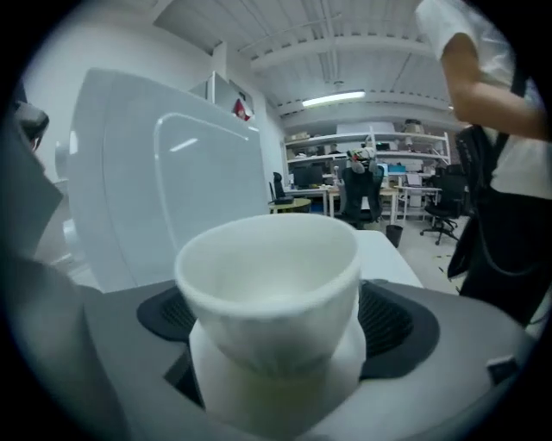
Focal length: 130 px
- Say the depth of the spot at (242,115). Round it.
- Depth: 0.65 meters.
